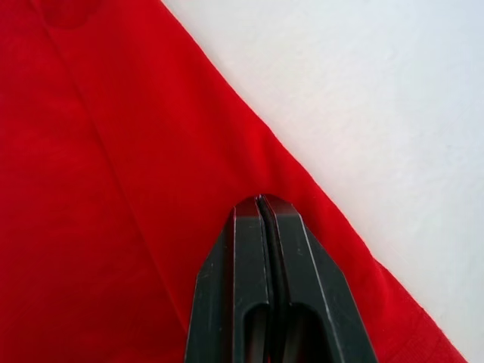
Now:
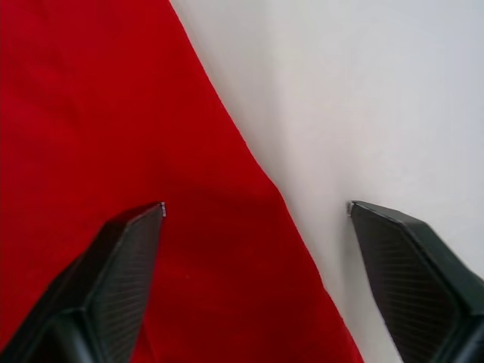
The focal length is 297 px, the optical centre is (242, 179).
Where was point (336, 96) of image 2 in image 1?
[355, 95]
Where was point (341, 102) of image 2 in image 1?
[361, 99]
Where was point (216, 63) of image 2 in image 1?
[233, 81]
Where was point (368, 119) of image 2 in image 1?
[390, 111]
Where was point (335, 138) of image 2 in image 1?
[364, 133]
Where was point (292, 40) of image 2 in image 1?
[301, 53]
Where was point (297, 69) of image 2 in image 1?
[312, 76]
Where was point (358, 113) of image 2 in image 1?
[379, 107]
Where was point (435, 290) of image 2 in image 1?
on the gripper
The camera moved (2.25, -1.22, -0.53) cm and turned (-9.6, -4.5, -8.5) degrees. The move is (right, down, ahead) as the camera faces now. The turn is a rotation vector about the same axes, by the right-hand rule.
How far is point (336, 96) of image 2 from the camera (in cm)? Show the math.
In image 1: (355, 95)
Lens distortion: small
Corrected for the turn = (355, 95) rotated by (9.6, 4.5, 8.5) degrees = (407, 56)
Disparity in x = 407 − 336 = 71 px
Pixels from centre = 407 − 242 = 165 px
Depth = (focal length × move right − pixels from centre × move ahead) / disparity = (297 × 2.25 − 165 × (-0.53)) / 71 = (668.25 − (-87.45)) / 71 = 755.7 / 71 = 10.6 cm
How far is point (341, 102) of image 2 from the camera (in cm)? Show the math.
In image 1: (361, 99)
Lens distortion: small
Corrected for the turn = (361, 99) rotated by (9.6, 4.5, 8.5) degrees = (413, 61)
Disparity in x = 413 − 341 = 72 px
Pixels from centre = 413 − 242 = 171 px
Depth = (focal length × move right − pixels from centre × move ahead) / disparity = (297 × 2.25 − 171 × (-0.53)) / 72 = (668.25 − (-90.63)) / 72 = 758.88 / 72 = 10.5 cm
